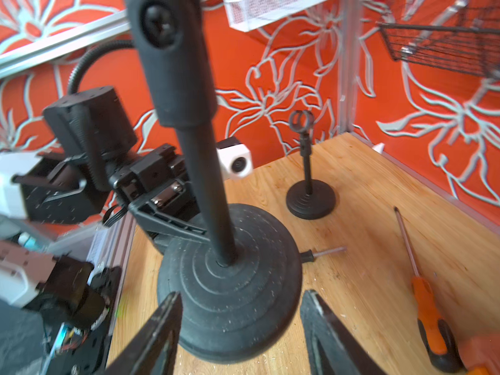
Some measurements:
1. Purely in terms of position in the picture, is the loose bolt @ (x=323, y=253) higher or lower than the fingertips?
The loose bolt @ (x=323, y=253) is higher in the picture.
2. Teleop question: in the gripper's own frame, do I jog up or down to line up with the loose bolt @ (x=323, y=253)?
The gripper should go down.
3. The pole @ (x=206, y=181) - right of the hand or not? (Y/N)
N.
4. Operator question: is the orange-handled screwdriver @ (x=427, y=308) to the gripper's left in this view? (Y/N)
N.
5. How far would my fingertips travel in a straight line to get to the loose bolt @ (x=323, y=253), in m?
It's 0.359 meters.
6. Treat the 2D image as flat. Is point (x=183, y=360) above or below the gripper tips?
Point (x=183, y=360) appears below the gripper tips in the 2D image.
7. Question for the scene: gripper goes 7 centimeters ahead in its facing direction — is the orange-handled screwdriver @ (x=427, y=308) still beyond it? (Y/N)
Y.
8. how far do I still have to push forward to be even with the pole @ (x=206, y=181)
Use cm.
Close to 1.8 centimeters.
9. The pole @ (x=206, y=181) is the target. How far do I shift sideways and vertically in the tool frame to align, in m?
You'd move 0.017 meters left and 0.048 meters up.
